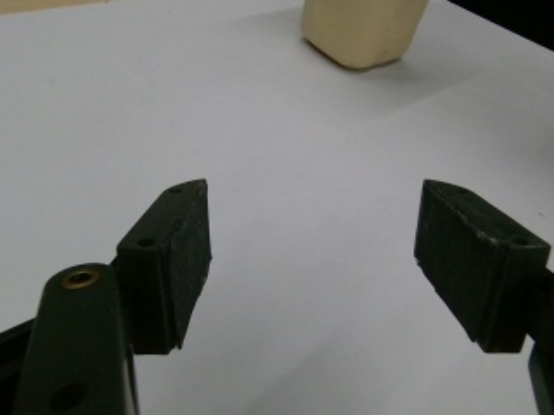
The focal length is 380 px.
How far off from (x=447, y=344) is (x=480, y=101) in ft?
0.776

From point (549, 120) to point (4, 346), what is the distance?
387mm

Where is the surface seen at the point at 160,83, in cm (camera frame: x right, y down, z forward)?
(-8.4, -8.9, 27.1)

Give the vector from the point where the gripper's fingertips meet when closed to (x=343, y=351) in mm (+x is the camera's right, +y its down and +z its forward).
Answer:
(15, 55, 47)

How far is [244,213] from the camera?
20.2 cm

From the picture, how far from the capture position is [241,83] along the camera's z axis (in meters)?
0.285

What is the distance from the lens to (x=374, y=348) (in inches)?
6.38

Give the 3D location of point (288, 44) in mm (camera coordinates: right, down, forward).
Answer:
(10, -148, 337)

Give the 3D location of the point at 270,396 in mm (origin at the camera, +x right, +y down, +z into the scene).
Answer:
(-2, 73, 144)

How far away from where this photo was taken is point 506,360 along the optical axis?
0.544 feet

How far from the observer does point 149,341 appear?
0.077 metres

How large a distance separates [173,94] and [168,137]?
0.157 ft

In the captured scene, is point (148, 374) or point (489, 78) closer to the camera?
point (148, 374)

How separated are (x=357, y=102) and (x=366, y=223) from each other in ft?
0.399

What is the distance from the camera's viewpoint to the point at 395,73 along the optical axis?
328 millimetres

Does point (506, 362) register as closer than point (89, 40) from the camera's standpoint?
Yes

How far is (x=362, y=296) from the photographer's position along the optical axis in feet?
0.584

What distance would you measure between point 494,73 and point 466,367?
30.6 centimetres

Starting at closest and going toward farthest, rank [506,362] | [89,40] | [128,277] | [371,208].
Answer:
1. [128,277]
2. [506,362]
3. [371,208]
4. [89,40]

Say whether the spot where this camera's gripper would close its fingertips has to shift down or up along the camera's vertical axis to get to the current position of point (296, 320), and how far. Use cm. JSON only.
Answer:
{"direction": "down", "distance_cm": 4.4}

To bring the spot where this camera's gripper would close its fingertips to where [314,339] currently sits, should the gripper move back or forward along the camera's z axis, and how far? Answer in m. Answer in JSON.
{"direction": "forward", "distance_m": 0.049}

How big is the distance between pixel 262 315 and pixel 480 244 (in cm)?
10.8

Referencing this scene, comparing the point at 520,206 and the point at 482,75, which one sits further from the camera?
the point at 482,75

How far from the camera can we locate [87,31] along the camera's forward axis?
306 mm

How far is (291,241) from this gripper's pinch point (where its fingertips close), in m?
0.083

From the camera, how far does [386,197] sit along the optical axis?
22.4cm

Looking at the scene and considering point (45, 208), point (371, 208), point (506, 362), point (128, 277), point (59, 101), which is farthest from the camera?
point (59, 101)
